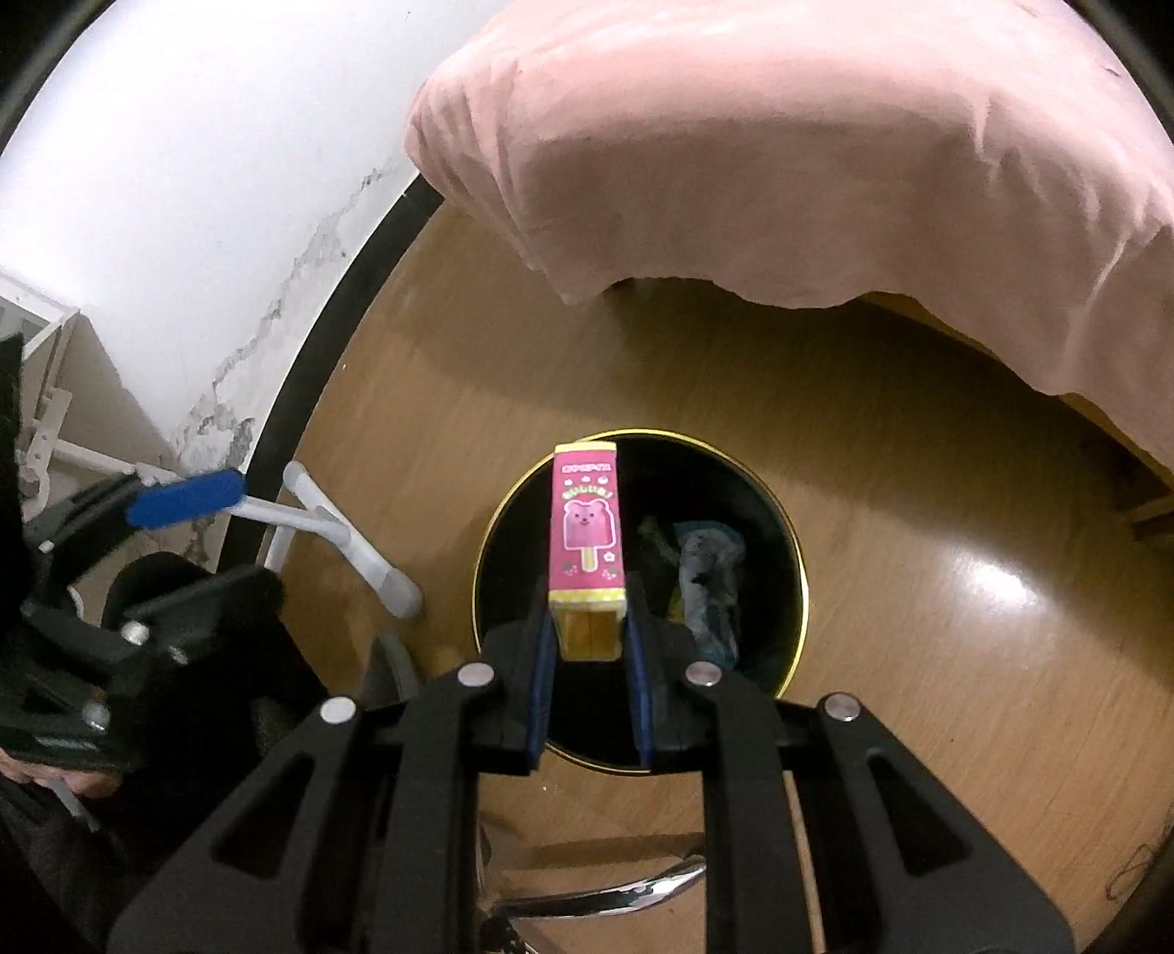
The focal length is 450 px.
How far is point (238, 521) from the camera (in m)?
0.84
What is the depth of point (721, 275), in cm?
32.2
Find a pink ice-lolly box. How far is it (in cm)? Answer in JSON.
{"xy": [588, 597], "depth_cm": 10.0}
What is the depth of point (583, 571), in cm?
10.5
